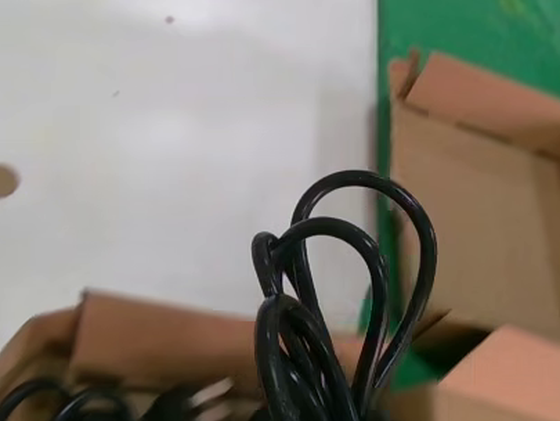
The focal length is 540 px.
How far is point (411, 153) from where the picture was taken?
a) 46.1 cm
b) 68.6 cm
a) 46.1 cm

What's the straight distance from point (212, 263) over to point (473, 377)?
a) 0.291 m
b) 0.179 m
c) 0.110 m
b) 0.179 m

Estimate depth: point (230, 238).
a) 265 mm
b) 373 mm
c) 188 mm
b) 373 mm

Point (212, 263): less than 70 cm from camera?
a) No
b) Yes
b) Yes

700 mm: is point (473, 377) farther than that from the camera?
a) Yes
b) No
b) No

